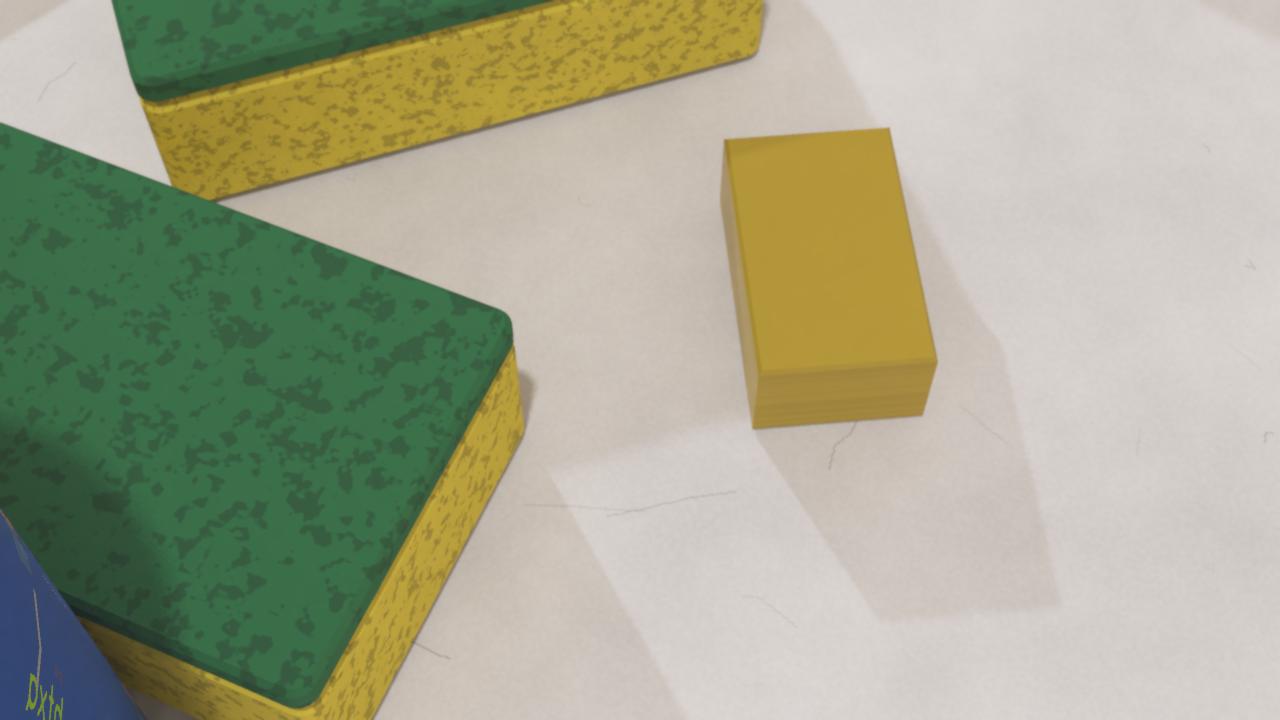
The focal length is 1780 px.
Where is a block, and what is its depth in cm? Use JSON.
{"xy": [825, 279], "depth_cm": 29.5}
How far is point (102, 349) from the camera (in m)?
0.268
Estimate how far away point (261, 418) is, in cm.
26.2
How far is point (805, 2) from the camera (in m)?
0.351
